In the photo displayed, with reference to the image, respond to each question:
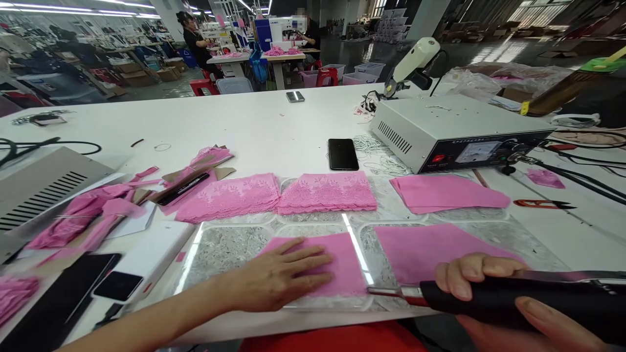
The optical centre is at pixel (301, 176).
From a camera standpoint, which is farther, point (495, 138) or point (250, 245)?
point (495, 138)

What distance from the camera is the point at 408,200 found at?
1.067ft

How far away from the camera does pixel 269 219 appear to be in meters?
0.308

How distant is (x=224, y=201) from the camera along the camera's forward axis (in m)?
0.319

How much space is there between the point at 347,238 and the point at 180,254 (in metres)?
0.302

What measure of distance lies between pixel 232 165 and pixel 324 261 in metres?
0.419

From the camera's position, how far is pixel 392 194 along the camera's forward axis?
0.345 metres

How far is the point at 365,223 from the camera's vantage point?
0.970 feet

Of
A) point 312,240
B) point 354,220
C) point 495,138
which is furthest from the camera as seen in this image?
point 495,138

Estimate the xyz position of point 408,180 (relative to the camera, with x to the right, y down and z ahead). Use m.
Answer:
(0.248, 0.013, 0.356)

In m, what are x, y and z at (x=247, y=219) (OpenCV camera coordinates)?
(-0.110, 0.116, 0.311)

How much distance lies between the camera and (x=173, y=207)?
0.356 metres

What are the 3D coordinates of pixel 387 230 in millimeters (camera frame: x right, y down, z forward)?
(160, 134, 286)

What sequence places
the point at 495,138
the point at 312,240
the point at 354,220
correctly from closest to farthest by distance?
the point at 312,240
the point at 354,220
the point at 495,138

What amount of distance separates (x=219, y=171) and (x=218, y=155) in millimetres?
64

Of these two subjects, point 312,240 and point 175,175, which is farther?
point 175,175

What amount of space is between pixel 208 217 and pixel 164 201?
0.137 m

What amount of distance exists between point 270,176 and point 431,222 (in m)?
0.351

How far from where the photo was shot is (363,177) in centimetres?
35.4

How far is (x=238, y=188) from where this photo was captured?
13.49 inches

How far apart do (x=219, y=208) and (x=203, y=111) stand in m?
1.244

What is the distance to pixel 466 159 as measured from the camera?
35.8cm

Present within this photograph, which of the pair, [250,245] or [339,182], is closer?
[250,245]
